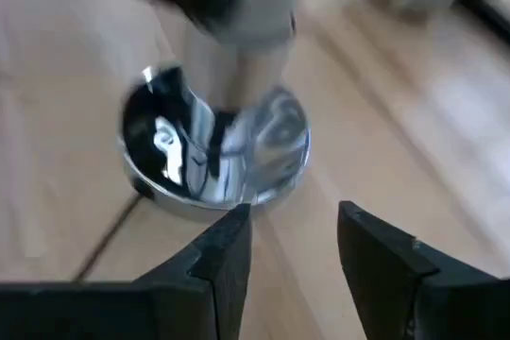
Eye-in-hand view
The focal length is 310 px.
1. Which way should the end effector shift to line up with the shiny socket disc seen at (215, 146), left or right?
Left
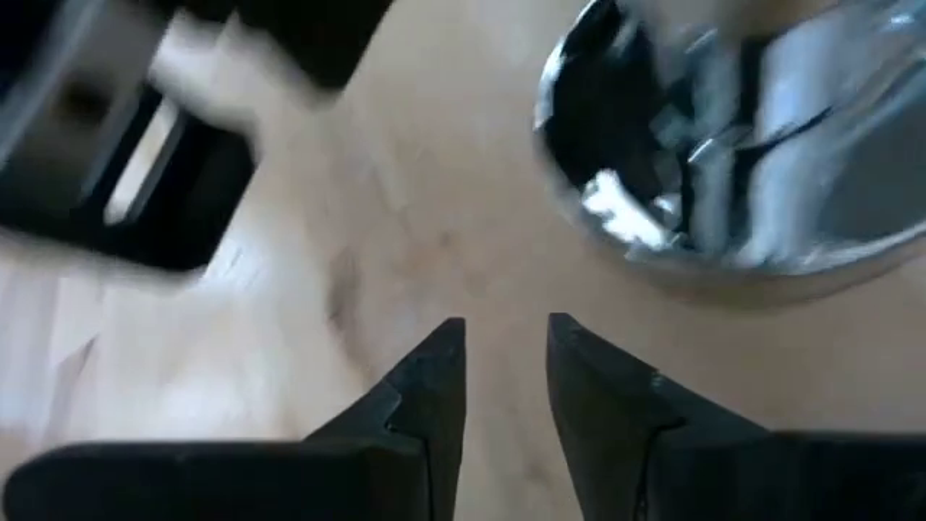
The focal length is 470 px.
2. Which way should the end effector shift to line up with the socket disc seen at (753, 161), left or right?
Right
